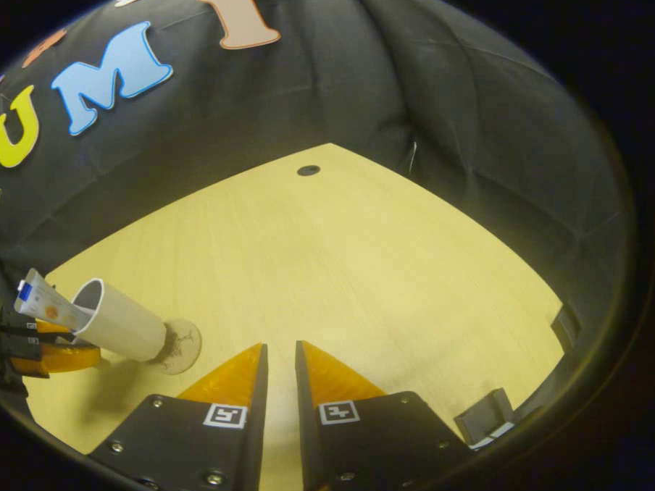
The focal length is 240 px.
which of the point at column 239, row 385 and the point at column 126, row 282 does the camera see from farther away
The point at column 126, row 282.
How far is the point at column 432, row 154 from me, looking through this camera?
~56.5 centimetres.
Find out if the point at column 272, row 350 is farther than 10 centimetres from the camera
Yes.
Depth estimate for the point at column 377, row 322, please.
~22.4 centimetres.
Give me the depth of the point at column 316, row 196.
~41.6 centimetres.
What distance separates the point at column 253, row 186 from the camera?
~49.3 centimetres.
